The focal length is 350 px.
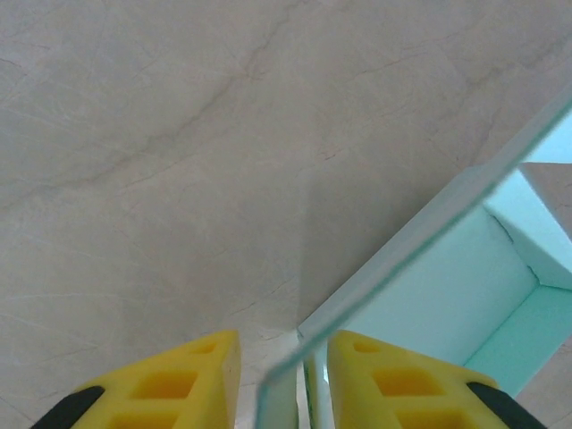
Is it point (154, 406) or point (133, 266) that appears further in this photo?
point (133, 266)

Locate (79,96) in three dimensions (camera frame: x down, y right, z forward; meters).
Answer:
(-0.063, -0.106, 0.183)

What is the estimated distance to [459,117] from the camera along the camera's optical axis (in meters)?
0.260

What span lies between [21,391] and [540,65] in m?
0.420

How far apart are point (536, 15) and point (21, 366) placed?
43.7cm

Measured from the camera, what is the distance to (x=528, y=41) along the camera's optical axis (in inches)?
11.40

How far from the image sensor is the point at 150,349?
0.605 feet

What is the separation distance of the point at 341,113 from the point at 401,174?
0.059m

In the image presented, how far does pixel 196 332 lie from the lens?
0.192 m

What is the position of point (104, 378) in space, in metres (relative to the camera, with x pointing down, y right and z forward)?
(0.031, -0.034, 0.066)

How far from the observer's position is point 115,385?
63mm

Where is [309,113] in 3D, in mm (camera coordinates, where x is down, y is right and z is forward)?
(-65, 18, 223)

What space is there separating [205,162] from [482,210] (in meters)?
0.175

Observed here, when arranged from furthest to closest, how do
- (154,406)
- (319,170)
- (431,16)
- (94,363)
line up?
(431,16) > (319,170) > (94,363) > (154,406)

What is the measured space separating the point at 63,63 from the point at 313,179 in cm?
15.1

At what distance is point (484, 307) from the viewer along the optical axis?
0.228 metres

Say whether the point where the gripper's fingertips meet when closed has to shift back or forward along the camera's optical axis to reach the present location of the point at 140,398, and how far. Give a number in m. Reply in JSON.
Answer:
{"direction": "back", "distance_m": 0.030}

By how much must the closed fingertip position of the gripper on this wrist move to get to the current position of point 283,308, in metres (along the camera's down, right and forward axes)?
(0.020, 0.001, 0.115)

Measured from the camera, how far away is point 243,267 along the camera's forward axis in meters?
0.203

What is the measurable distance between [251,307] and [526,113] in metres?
0.268

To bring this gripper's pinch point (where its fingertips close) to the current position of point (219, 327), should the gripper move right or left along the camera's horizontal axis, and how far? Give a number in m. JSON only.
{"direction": "left", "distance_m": 0.035}

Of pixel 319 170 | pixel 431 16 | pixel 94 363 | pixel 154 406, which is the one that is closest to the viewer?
pixel 154 406

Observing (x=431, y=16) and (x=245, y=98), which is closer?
(x=245, y=98)

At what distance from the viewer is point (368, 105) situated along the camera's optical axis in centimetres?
23.7

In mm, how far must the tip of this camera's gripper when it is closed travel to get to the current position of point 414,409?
41

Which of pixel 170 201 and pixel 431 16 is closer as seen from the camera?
pixel 170 201

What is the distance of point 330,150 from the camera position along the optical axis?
0.739 feet
